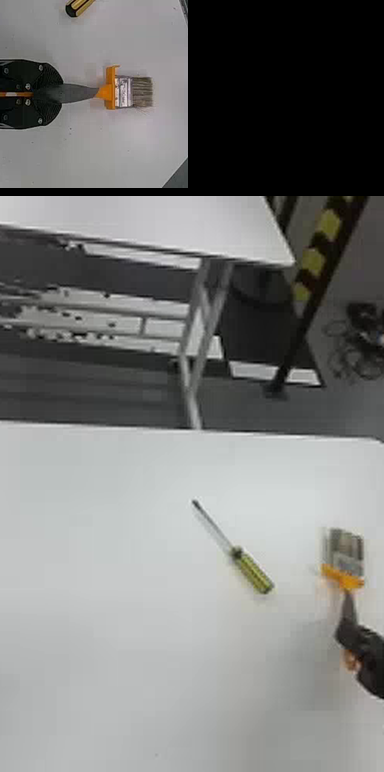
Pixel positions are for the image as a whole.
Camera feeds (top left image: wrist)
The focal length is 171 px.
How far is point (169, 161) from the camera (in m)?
0.34
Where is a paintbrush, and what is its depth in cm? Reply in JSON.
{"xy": [123, 92], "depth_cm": 27.3}
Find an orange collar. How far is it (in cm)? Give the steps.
Location: (110, 92)
Edge pixels: (105, 105), (109, 66)
Size in the image = sqrt((109 - 105)**2 + (105 - 66)**2) = 39 px
Real size ~ 6.2 cm
Depth = focal length * real size / size in the image = 171 * 6.2 / 39 = 27.2 cm
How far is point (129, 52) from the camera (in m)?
0.31
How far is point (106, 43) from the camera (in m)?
0.28
